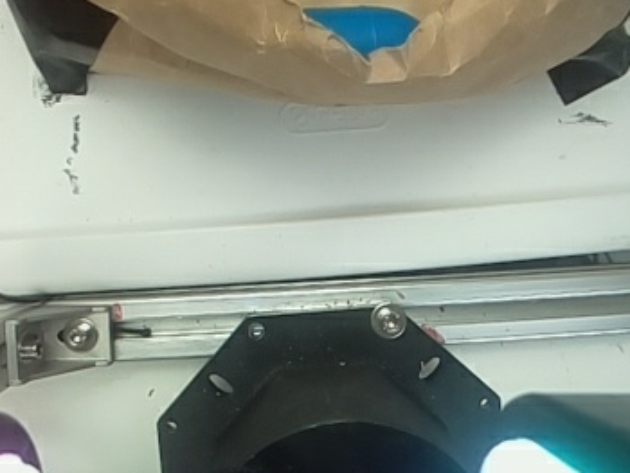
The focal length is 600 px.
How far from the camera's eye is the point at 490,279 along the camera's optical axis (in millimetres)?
290

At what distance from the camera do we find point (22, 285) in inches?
10.61

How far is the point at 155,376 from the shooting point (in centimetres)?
28.4

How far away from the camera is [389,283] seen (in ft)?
0.94

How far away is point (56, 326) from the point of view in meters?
0.27

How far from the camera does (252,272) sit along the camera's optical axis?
0.28m

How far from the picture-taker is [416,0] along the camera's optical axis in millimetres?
280

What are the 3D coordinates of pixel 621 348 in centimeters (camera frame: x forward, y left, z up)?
(30.0, -15.0, -5.4)

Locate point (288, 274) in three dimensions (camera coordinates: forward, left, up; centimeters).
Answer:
(28.0, 1.2, -1.8)

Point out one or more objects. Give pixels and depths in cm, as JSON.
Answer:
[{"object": "metal rail", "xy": [562, 306], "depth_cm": 29.5}]

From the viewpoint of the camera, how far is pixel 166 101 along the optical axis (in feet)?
0.90
